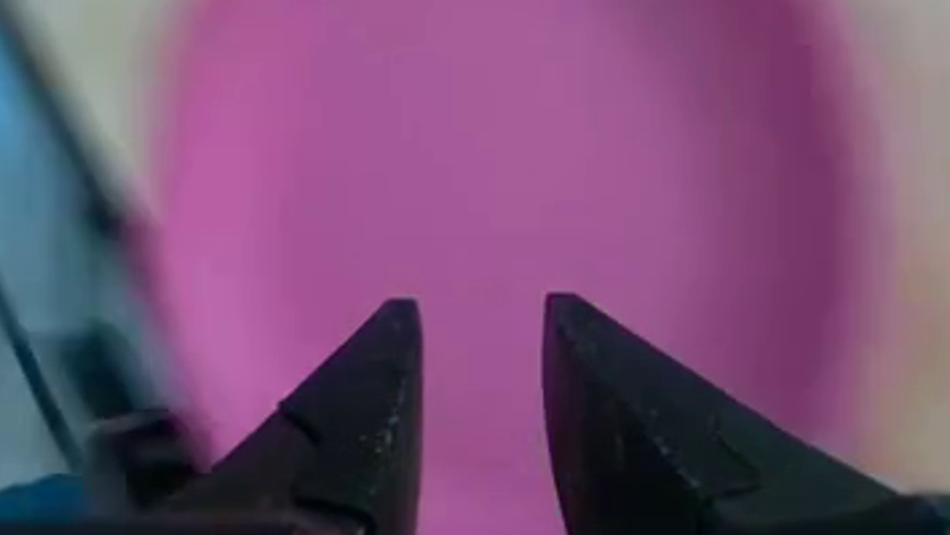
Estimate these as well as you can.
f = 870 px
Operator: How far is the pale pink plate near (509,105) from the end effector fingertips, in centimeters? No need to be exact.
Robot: The fingertips are 11 cm from the pale pink plate near (509,105).
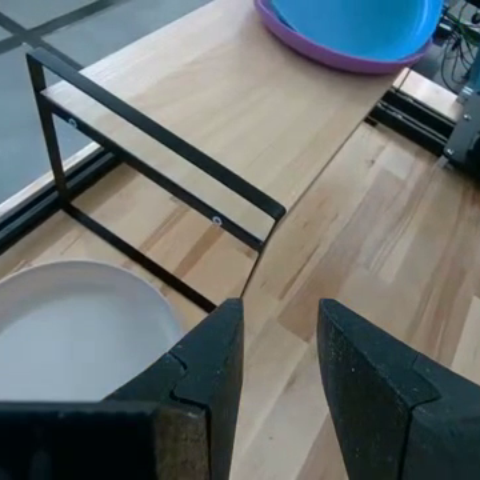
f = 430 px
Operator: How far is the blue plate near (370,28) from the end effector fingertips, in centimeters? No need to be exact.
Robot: The fingertips are 41 cm from the blue plate near (370,28).
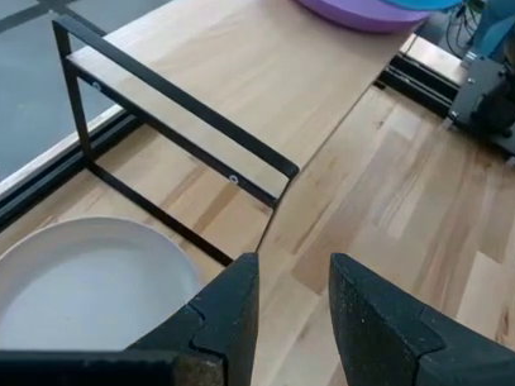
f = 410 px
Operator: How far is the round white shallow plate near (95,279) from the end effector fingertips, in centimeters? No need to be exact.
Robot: The fingertips are 31 cm from the round white shallow plate near (95,279).
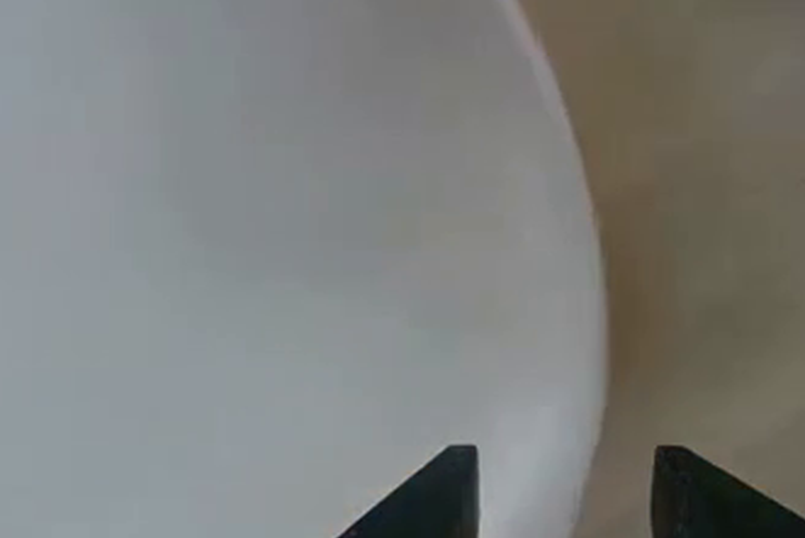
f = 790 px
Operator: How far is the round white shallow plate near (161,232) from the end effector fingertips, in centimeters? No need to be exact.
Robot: The fingertips are 7 cm from the round white shallow plate near (161,232).
